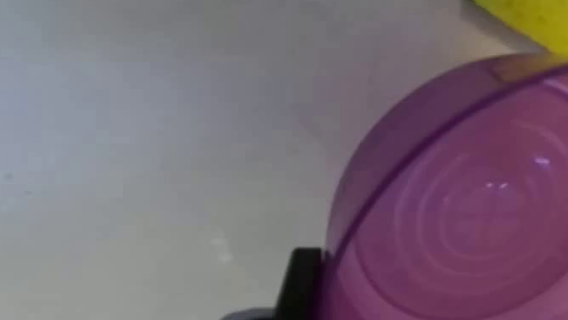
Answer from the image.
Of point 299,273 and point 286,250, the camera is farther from point 286,250.
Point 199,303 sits 21.4 cm from the camera.
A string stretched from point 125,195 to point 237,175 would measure 3.3 cm.
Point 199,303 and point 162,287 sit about 1.4 cm from each other.
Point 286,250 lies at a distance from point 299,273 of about 7.3 cm.
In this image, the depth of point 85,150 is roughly 18.3 cm.
